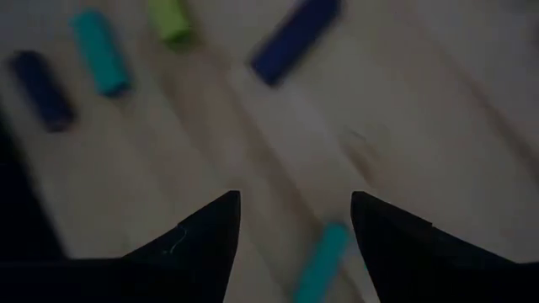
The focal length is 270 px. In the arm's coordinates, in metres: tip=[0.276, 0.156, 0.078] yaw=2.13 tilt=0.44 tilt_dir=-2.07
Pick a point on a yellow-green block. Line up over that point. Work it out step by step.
Yellow-green block: at (171, 25)
Going straight down, the gripper lands at: (314, 181)
Offset right in the image ≈ -0.107 m
Offset up in the image ≈ 0.118 m
Image right, in the arm's axes = (cos(yaw), sin(yaw)) = (cos(2.13), sin(2.13)) = (-0.531, 0.848)
Image up, in the arm's axes = (-sin(yaw), cos(yaw)) = (-0.848, -0.531)
Move = offset right × image right + offset up × image up = -0.107 × (-0.531, 0.848) + 0.118 × (-0.848, -0.531) = (-0.043, -0.153) m
New position = tip + move = (0.276, 0.156) + (-0.043, -0.153) = (0.233, 0.003) m
Length of the move = √((-0.043)² + (-0.153)²) = 0.159 m
Lined up already (within 0.02 m)? 0.159 ≥ 0.02, so no
